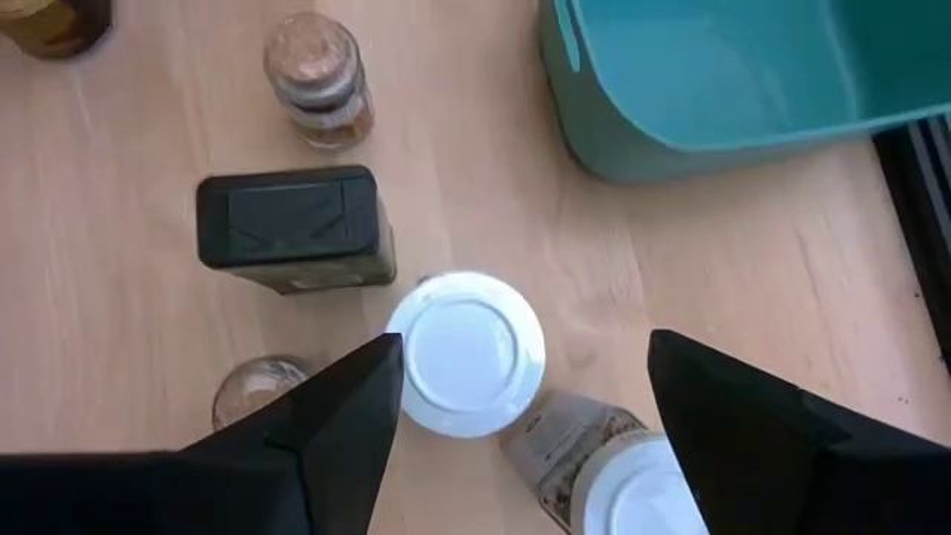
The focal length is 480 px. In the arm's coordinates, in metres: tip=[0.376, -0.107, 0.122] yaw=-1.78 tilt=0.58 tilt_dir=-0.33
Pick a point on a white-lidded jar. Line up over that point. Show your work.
White-lidded jar: pixel (464, 318)
Spot straight below the gripper: (512, 355)
Gap right in the image ≈ -0.013 m
Gap up in the image ≈ 0.008 m
Image right, in the arm's axes = (cos(yaw), sin(yaw)) = (cos(-1.78), sin(-1.78)) = (-0.208, -0.978)
Image up, in the arm's axes = (-sin(yaw), cos(yaw)) = (0.978, -0.208)
Move = gap right × image right + gap up × image up = -0.013 × (-0.208, -0.978) + 0.008 × (0.978, -0.208) = (0.011, 0.011) m
New position = tip + move = (0.376, -0.107) + (0.011, 0.011) = (0.387, -0.096) m
Length of the move = √(0.011² + 0.011²) = 0.016 m
Lined up to begin with (within 0.02 m)? 0.016 < 0.02, so yes
